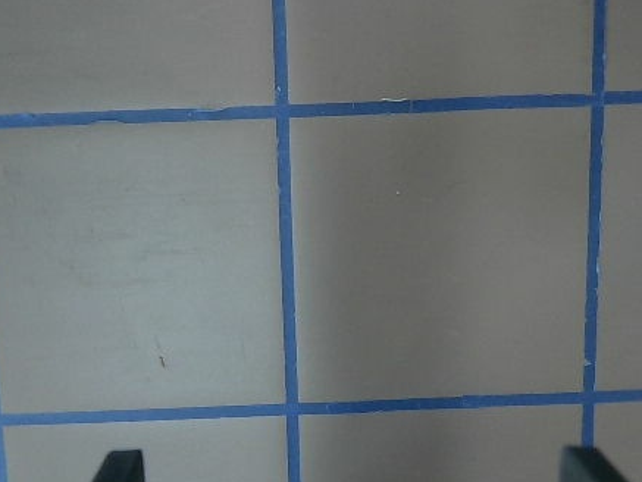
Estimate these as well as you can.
| viewer distance to the spot at pixel (467, 398) | 21.9 inches |
| viewer distance to the spot at pixel (135, 415) | 21.6 inches |
| viewer distance to the spot at pixel (91, 55) | 19.6 inches |
| viewer distance to the spot at pixel (110, 234) | 20.6 inches |
| viewer distance to the spot at pixel (37, 203) | 20.4 inches |
| viewer distance to the spot at pixel (425, 134) | 20.4 inches |
| measured depth of the spot at pixel (169, 426) | 21.8 inches |
